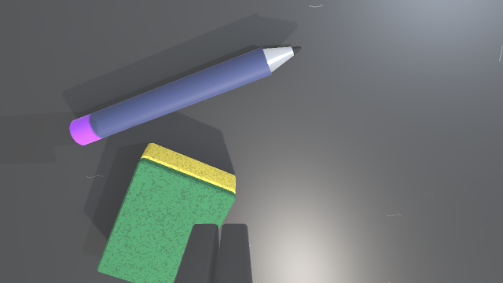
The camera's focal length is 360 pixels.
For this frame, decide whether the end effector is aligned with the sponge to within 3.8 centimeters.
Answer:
Nope
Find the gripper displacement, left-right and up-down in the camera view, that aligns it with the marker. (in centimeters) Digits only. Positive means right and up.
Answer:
[-3.0, 1.7]
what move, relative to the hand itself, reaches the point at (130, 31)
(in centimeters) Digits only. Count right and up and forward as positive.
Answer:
[-5.9, 4.9, 12.1]
